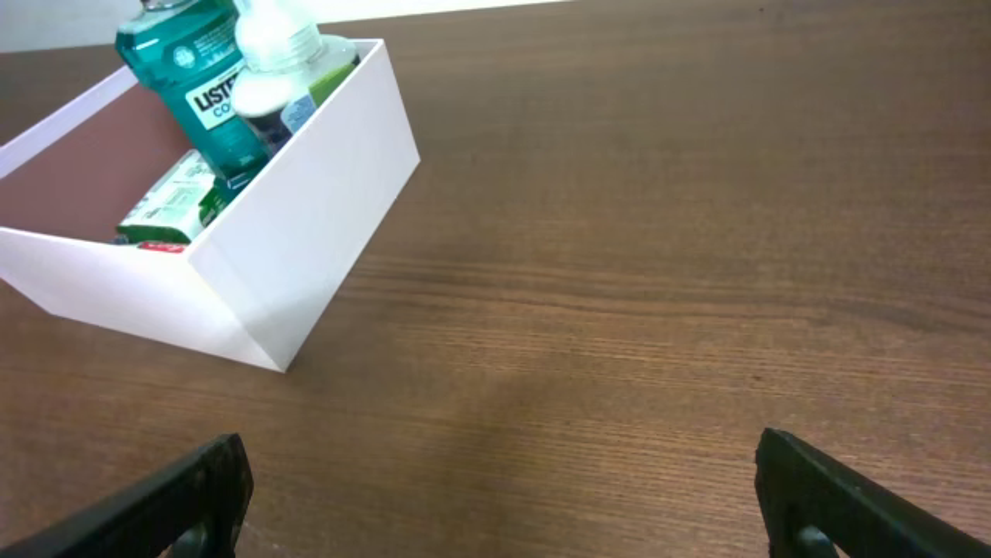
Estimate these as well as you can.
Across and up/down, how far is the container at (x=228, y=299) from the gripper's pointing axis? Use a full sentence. To line the gripper up with the container at (x=228, y=299) in its own frame, it should move 12.0cm to the left and 3.3cm down.
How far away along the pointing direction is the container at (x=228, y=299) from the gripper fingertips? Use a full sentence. In the gripper's forward direction, the gap from the tips to the container at (x=228, y=299) measures 12.9cm.
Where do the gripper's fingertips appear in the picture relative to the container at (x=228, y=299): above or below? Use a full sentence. In the picture, the gripper's fingertips are below the container at (x=228, y=299).
